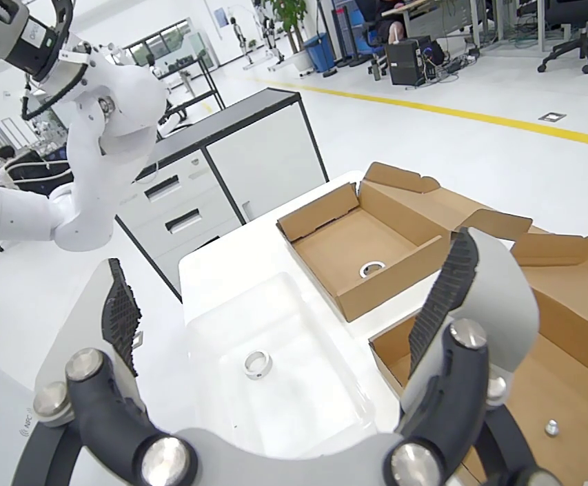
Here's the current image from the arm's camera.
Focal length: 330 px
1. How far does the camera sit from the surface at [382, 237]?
About 71.2 cm
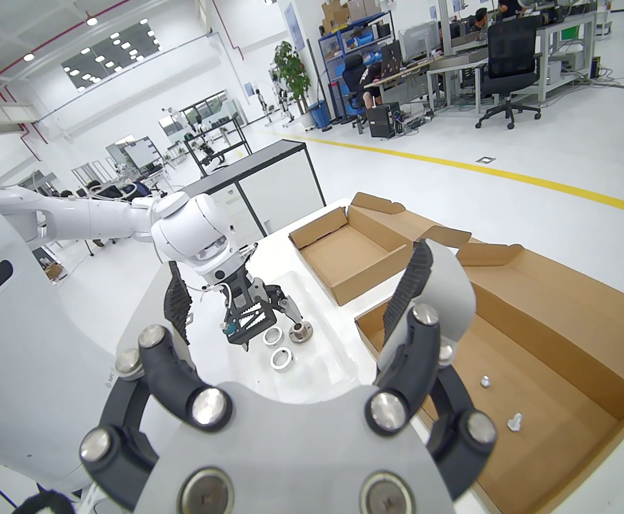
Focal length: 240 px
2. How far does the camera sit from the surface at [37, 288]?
About 32.3 cm
